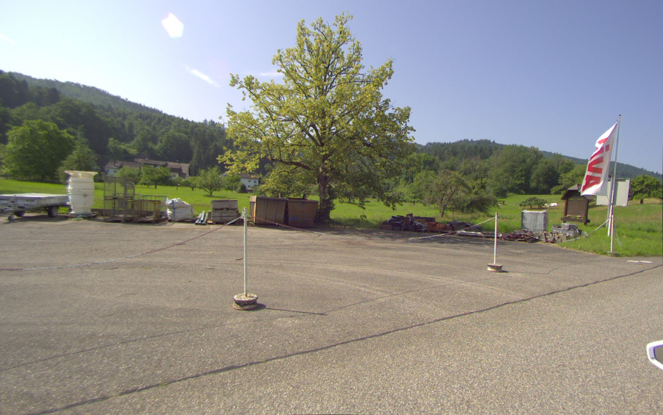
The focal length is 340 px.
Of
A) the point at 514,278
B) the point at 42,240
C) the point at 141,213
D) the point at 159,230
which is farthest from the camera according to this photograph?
the point at 141,213

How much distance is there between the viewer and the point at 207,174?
68720 mm

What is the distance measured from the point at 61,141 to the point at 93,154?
12419mm

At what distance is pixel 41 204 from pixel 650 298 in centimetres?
2053

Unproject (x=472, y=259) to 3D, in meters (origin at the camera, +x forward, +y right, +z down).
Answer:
(9.37, 3.81, 1.31)

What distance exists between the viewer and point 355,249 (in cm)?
1022

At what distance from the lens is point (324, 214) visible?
1914 centimetres

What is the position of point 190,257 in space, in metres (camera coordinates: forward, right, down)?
(8.08, -3.40, 1.07)

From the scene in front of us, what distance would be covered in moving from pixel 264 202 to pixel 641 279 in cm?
1328

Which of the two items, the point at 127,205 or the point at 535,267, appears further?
the point at 127,205

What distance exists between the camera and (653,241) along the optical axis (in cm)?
1384

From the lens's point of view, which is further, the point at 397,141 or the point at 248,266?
the point at 397,141

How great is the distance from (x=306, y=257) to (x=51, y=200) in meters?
13.5

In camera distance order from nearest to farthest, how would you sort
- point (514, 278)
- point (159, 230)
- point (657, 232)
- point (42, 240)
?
point (514, 278) < point (42, 240) < point (159, 230) < point (657, 232)

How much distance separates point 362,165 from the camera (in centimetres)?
1811

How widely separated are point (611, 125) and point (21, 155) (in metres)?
91.8

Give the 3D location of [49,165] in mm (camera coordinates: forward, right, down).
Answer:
(68310, -57160, -8613)

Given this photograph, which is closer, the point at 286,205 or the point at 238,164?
the point at 286,205

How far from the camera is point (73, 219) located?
1392cm

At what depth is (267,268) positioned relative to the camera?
718 centimetres

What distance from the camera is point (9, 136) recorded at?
223ft

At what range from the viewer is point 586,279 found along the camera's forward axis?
24.1 ft

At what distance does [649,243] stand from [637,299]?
32.4 ft
